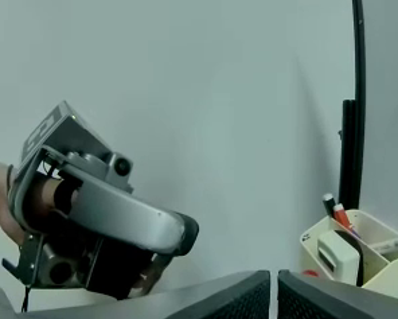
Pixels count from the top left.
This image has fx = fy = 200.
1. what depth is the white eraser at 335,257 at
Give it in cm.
15.0 centimetres
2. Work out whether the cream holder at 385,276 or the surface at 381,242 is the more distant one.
the surface at 381,242
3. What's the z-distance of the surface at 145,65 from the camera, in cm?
67.1 centimetres
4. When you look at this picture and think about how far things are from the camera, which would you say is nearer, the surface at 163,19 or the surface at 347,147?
the surface at 347,147
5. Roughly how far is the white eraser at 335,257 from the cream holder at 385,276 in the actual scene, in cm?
5.6 centimetres
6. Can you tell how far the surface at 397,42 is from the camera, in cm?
13.8 centimetres
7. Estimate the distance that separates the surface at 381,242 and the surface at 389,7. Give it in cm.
30.2 centimetres
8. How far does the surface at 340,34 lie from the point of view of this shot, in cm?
64.4 centimetres
